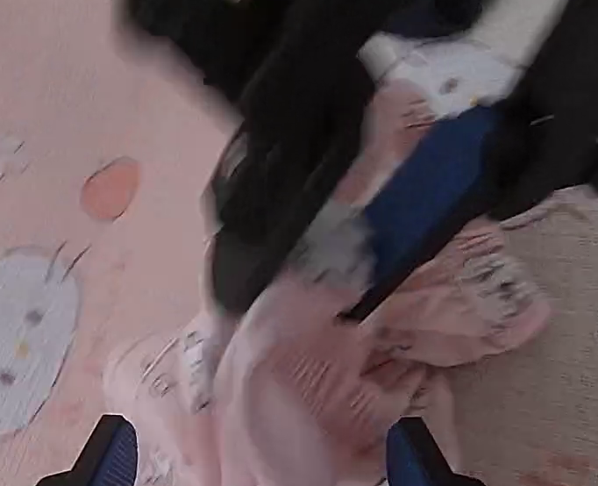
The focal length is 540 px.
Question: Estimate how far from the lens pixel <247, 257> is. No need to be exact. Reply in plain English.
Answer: Looks like 11 centimetres.

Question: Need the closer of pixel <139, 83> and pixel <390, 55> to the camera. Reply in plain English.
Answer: Pixel <390, 55>, it seems.

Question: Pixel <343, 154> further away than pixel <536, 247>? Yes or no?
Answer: No

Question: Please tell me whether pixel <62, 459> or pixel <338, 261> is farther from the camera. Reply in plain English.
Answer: Pixel <62, 459> is more distant.

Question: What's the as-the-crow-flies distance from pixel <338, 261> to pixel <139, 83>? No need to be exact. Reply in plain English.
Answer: It comes to 44 centimetres.

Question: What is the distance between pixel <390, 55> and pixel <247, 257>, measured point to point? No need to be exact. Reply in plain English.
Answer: The distance is about 22 centimetres.

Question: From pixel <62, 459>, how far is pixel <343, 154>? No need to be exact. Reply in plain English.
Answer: roughly 36 centimetres

